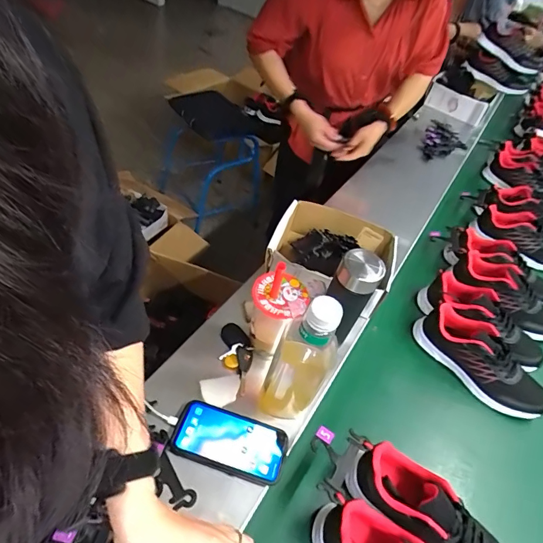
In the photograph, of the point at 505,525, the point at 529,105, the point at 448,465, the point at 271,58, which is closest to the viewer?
the point at 505,525

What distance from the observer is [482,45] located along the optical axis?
5.205ft

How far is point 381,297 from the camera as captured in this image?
738 millimetres

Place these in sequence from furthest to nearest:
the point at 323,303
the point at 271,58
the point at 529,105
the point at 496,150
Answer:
the point at 529,105, the point at 496,150, the point at 271,58, the point at 323,303

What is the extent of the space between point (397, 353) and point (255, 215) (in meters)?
1.115

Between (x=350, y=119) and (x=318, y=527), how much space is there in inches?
38.54

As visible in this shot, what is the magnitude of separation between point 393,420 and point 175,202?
126.7cm

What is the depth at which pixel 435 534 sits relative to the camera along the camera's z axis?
0.505 m

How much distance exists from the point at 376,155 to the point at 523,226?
51.5 centimetres

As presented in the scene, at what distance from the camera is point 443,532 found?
0.500 metres

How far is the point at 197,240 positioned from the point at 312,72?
2.373 feet

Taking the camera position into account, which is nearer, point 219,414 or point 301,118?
point 219,414

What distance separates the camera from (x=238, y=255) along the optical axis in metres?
1.876

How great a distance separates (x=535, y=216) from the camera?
101.9cm

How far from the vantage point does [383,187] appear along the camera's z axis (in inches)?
53.57

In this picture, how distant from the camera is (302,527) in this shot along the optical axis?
1.850ft

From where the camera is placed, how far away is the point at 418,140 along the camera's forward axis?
53.24 inches

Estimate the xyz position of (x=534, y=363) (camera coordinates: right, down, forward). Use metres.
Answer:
(0.502, 0.176, 0.763)

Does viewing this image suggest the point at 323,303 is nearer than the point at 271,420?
Yes

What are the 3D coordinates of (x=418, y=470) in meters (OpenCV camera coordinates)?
(0.209, 0.282, 0.565)

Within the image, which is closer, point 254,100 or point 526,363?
point 526,363

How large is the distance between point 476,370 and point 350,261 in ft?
1.207

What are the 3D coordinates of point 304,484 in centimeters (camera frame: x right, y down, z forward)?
(4.8, 30.6, 57.3)
